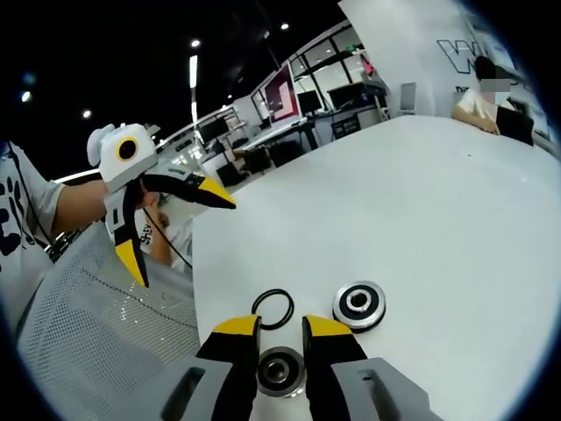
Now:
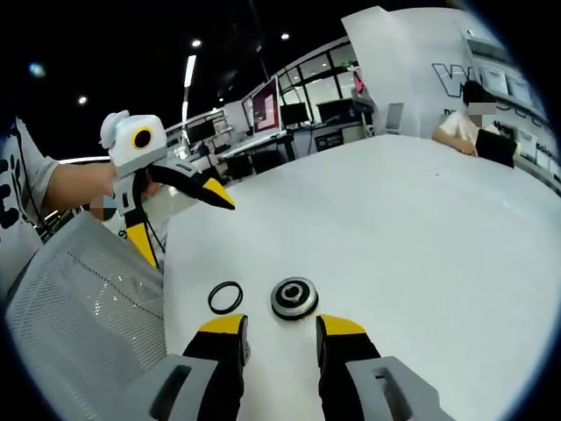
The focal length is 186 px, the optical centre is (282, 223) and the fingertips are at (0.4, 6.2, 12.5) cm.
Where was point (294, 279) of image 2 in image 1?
[358, 285]
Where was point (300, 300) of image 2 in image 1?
[369, 309]
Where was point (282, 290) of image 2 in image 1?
[347, 298]
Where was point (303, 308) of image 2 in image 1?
[374, 318]
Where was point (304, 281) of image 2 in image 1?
[369, 285]
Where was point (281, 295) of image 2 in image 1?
[347, 304]
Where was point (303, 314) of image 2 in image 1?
[373, 325]
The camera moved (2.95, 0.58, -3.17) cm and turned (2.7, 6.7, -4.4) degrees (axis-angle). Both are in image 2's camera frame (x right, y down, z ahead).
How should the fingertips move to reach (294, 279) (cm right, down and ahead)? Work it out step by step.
In image 1: (358, 285)
Lens distortion: too large to triangulate
Depth ≈ 17.3 cm
Right of the camera = (x - centre x) * depth / focal length = (294 - 282) * 17.3 / 186 = 1.1 cm
Down from the camera = (y - centre y) * depth / focal length = (279 - 223) * 17.3 / 186 = 5.2 cm
From the fingertips = (right, down, depth) - fingertips = (1.1, 5.2, 17.3) - (0.4, 6.2, 12.5) = (0.7, -1.0, 4.8) cm
Would the fingertips close on that exact spot? no
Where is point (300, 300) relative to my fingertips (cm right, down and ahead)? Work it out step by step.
In image 1: (369, 309)
Lens distortion: too large to triangulate
Depth ≈ 15.1 cm
Right of the camera ≈ 1.6 cm
Down from the camera ≈ 6.6 cm
From the fingertips = (right, down, depth) - fingertips = (1.6, 6.6, 15.1) - (0.4, 6.2, 12.5) = (1.2, 0.4, 2.6) cm
Would the fingertips close on that exact spot? no
